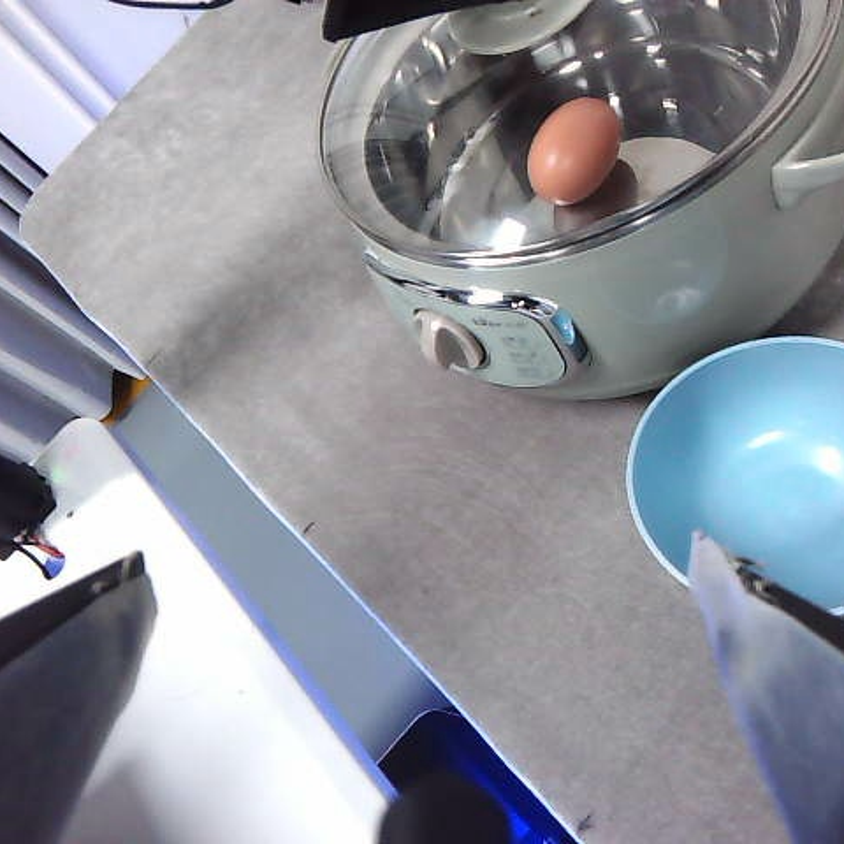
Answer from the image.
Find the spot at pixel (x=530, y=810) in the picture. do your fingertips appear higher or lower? higher
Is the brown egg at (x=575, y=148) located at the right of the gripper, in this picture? yes
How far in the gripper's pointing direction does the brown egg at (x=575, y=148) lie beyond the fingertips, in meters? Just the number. 0.302
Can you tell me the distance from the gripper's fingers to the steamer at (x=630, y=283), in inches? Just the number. 8.5
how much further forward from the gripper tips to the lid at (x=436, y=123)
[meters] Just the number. 0.366
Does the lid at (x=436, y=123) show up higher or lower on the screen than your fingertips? higher
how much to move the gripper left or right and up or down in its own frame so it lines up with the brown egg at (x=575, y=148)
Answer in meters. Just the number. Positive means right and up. 0.072, 0.055
